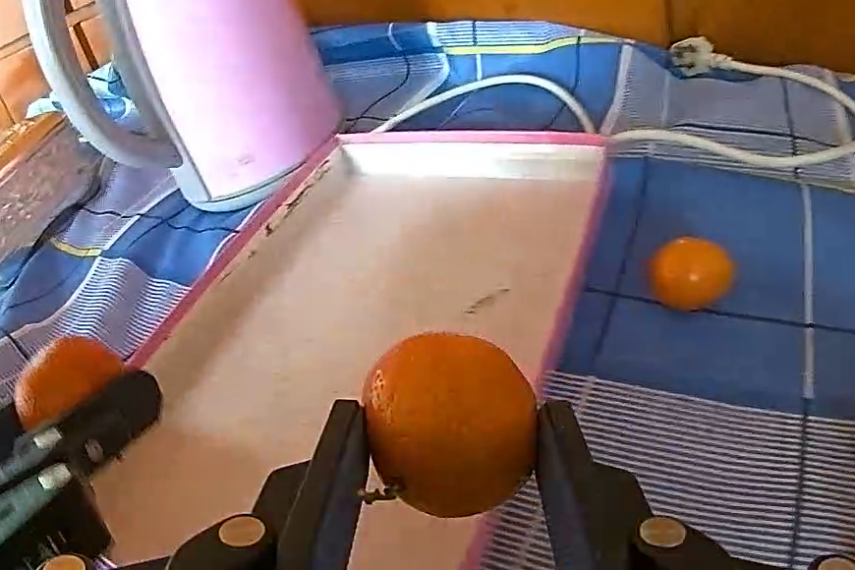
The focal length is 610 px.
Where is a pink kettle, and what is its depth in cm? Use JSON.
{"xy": [214, 54], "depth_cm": 35.7}
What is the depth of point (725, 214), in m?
0.300
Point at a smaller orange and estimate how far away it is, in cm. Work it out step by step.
Pixel: (689, 271)
Edge pixels: (691, 237), (691, 310)
Size in pixels = 310 - 237 = 73 px
True size ≈ 3.2 cm
Distance from the camera = focal length × true size / size in pixels = 610 × 3.2 / 73 = 26.7 cm
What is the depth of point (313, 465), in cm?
9.3
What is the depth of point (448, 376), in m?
0.111
